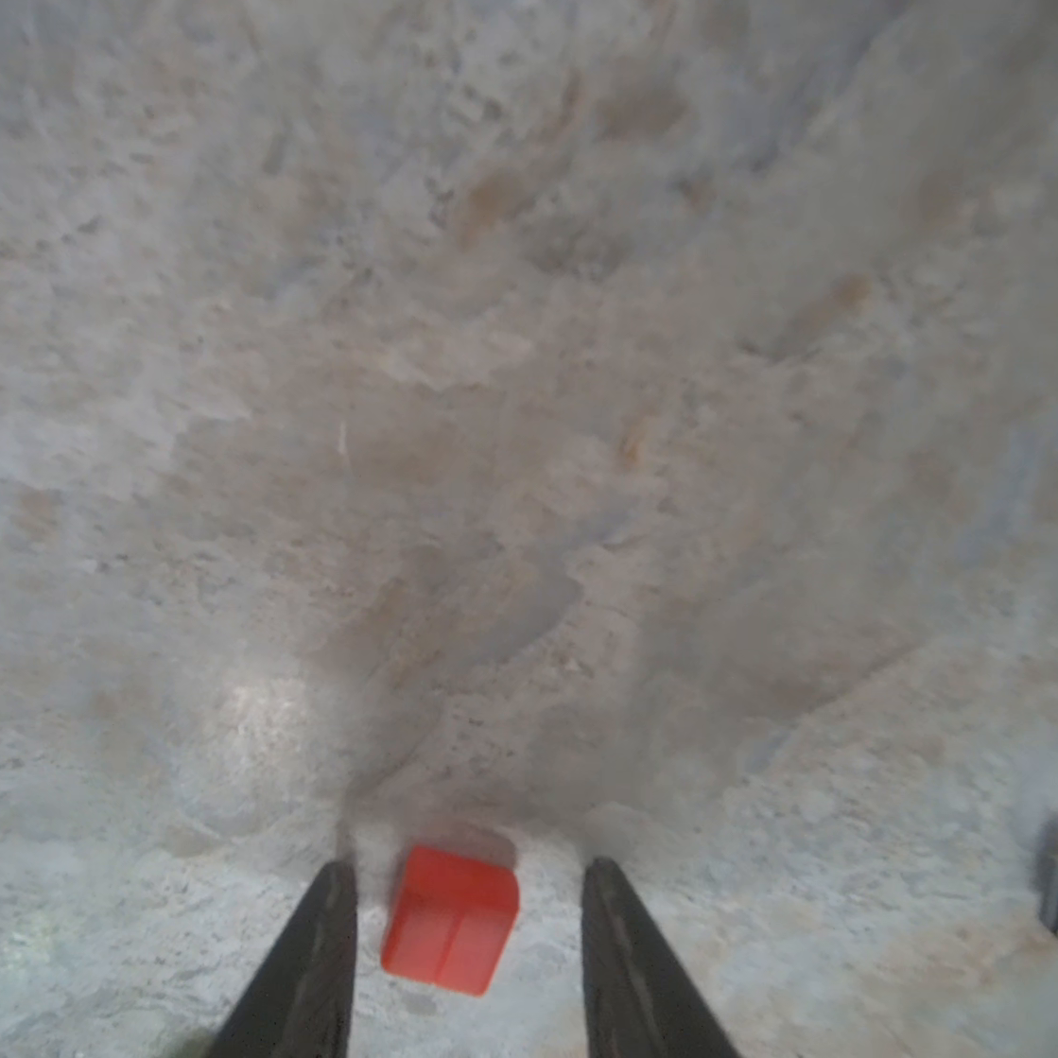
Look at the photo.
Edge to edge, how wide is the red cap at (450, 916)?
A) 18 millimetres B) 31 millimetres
A
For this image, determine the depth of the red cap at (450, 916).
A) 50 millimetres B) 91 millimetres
B
